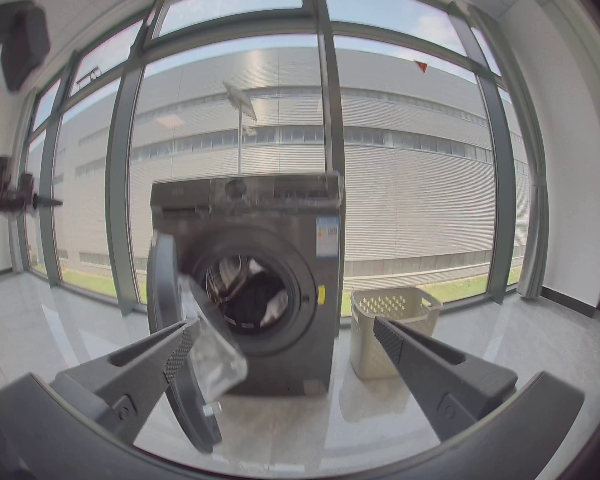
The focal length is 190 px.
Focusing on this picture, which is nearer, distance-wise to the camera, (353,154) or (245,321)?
(245,321)

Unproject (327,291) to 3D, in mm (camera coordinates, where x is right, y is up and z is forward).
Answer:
(86, -157, 566)

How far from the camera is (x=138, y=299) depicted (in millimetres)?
1140

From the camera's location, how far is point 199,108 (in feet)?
3.117

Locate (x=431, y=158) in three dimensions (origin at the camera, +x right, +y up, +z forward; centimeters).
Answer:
(89.7, 53.1, 104.3)

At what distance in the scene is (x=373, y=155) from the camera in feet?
3.369

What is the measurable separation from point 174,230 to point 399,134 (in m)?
1.316

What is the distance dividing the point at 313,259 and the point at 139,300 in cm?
149.9

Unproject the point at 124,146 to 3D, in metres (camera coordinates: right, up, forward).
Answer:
(-1.273, 0.664, 0.908)

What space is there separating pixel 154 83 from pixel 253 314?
69.10 inches

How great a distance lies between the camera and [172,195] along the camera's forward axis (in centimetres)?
47.6

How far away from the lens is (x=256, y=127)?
3.252ft

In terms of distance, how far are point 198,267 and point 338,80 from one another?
3.737 ft

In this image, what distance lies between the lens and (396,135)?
1013 mm

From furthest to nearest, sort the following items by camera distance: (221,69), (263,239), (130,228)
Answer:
(130,228) → (221,69) → (263,239)

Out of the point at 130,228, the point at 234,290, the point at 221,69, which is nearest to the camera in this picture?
the point at 234,290

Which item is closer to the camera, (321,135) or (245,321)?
(245,321)

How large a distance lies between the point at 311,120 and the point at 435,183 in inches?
35.71

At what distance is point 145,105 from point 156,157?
0.480 m

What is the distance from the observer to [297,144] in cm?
101.7

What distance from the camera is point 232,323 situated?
616 mm

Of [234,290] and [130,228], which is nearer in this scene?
[234,290]

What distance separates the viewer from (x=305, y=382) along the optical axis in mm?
624
